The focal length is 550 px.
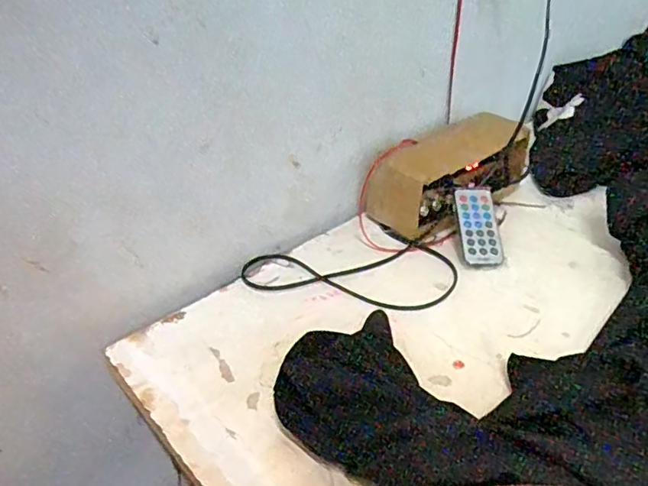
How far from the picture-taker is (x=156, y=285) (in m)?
0.483

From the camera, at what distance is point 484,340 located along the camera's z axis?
0.464 m

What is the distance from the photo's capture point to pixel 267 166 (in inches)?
20.24

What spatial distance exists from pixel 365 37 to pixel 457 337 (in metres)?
0.292

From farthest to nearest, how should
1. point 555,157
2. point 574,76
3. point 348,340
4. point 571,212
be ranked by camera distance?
point 574,76 > point 555,157 > point 571,212 > point 348,340

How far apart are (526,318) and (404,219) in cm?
14.9

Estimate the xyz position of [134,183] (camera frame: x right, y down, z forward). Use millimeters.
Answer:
(-144, -46, 416)

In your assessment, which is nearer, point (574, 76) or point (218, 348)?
point (218, 348)

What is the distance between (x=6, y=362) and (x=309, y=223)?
0.295 meters

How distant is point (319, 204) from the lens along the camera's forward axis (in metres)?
0.567

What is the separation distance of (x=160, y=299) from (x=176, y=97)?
7.18 inches

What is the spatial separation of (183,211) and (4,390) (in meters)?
0.193

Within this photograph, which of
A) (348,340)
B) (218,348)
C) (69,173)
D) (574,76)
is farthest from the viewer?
(574,76)

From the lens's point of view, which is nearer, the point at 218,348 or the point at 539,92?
the point at 218,348

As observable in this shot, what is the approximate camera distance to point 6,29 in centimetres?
25.1

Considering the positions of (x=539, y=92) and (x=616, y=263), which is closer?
(x=616, y=263)

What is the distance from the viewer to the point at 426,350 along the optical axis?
0.453 m

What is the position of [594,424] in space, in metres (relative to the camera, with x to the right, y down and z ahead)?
(0.185, 0.124, 0.375)

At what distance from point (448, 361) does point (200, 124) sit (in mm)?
278

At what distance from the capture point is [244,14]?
1.434 feet

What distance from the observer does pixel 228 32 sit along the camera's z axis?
1.419 feet

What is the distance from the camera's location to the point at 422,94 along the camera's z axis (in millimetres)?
608

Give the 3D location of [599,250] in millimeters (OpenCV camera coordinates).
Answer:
(272, 7, 542)
